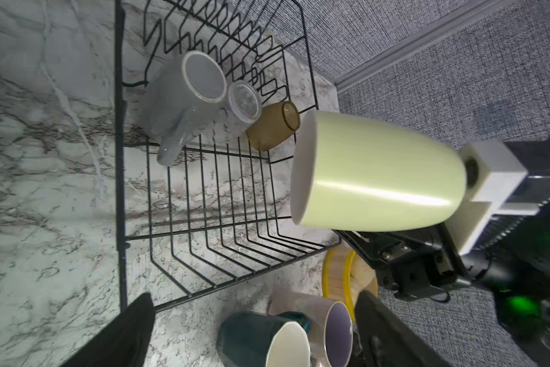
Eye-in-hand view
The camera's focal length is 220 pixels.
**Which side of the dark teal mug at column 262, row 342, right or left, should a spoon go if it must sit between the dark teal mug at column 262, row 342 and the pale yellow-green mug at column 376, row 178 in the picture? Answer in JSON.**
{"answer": "right"}

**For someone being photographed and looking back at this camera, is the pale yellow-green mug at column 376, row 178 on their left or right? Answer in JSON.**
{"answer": "left"}

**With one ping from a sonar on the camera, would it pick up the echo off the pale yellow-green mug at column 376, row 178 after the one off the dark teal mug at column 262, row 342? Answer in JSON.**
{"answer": "no"}

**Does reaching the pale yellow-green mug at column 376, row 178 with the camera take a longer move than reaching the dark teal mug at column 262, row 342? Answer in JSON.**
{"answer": "no"}

